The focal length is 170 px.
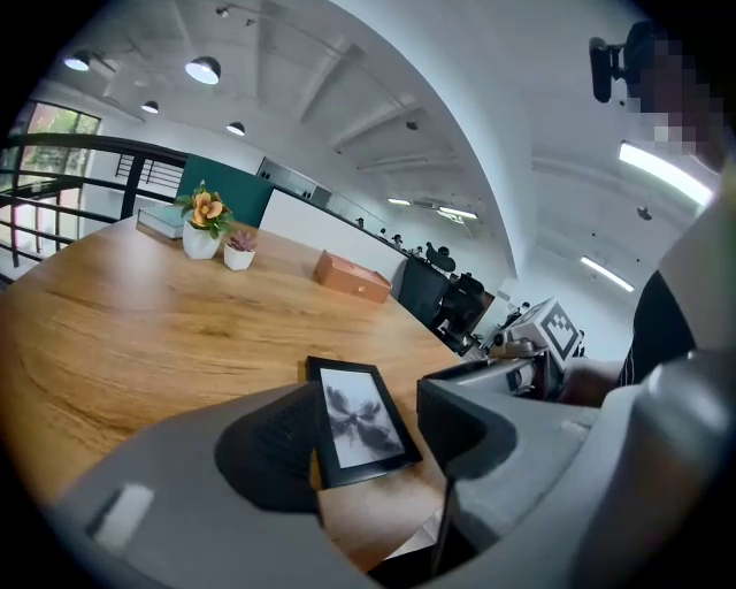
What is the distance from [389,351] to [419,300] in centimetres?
107.6

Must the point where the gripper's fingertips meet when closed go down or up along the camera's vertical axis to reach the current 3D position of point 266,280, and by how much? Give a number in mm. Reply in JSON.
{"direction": "up", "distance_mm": 90}

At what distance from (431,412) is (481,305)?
182.5 centimetres

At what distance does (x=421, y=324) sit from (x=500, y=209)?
2201 millimetres

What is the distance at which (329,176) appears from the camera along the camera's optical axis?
4.971 m

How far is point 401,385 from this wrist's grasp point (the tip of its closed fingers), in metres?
0.202

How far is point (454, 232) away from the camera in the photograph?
4722 mm

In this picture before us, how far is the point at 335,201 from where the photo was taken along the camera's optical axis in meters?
5.348

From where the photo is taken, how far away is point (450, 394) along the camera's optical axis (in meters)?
0.067

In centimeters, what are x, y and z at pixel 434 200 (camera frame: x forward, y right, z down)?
(440.1, 182.0, -271.9)

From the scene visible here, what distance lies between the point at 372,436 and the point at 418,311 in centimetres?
129.0

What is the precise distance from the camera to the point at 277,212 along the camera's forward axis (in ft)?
2.350

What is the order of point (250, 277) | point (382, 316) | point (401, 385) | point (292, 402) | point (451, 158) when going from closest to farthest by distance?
point (292, 402) → point (401, 385) → point (250, 277) → point (382, 316) → point (451, 158)

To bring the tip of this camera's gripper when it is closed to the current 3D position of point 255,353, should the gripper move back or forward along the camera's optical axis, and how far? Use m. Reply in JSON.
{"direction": "forward", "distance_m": 0.078}

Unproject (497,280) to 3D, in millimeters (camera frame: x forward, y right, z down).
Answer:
(3890, 3288, -420)

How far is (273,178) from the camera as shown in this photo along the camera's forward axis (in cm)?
476.3

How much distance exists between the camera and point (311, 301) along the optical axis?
14.91 inches

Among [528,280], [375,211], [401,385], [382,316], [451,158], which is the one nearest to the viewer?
[401,385]

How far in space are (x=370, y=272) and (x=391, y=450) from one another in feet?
1.955

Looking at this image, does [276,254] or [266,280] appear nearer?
[266,280]

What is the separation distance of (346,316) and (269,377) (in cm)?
24.3

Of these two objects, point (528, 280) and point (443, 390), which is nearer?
point (443, 390)

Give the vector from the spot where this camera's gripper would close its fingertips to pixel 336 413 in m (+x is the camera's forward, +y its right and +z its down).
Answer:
(0.056, -0.044, 0.074)

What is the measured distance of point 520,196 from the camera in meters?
1.907

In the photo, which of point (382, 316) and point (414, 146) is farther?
point (414, 146)

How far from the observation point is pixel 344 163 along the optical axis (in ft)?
16.219

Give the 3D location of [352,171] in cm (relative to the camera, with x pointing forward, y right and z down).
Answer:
(518.0, -59.6, -426.1)
